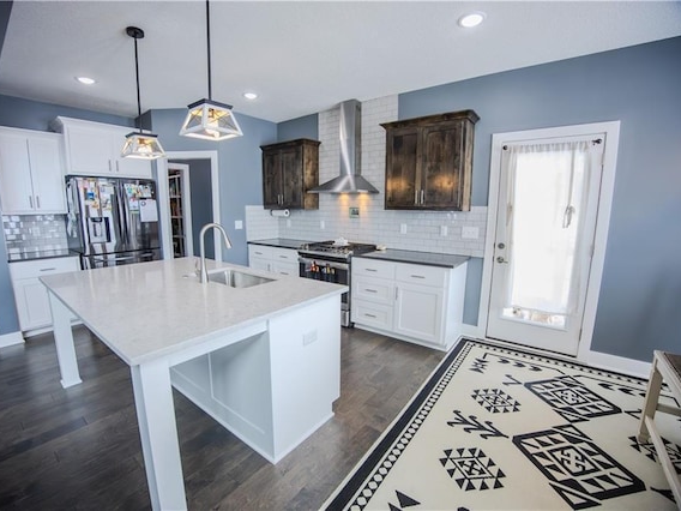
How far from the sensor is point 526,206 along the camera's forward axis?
10.2 ft

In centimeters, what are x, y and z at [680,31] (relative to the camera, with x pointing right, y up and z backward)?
(246, 162, -241)

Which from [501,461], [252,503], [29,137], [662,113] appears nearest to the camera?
[252,503]

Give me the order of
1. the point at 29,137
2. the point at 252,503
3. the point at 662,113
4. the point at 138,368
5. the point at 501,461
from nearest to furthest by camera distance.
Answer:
the point at 138,368, the point at 252,503, the point at 501,461, the point at 662,113, the point at 29,137

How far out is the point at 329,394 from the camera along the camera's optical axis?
2.13 m

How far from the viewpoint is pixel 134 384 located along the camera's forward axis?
1192mm

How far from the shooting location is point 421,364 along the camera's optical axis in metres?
2.96

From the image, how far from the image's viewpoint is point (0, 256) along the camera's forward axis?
10.2 ft

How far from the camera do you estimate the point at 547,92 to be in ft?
9.67

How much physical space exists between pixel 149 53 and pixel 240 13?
3.47 feet

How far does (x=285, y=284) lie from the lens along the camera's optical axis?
2135 millimetres

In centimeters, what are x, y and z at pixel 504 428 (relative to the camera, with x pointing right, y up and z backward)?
(105, -112, -210)

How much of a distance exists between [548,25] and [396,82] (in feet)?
4.52

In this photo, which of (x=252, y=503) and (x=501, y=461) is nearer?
(x=252, y=503)

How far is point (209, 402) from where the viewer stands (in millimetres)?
2164

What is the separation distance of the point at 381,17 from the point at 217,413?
2.88 m

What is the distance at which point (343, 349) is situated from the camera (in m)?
3.21

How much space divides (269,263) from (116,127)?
8.30ft

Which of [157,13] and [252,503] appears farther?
[157,13]

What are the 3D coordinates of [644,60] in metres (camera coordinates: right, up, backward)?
(2.37, 1.52, -2.58)

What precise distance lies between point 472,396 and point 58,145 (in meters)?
5.02

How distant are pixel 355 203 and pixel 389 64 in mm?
1718

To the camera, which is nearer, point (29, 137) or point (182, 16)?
point (182, 16)
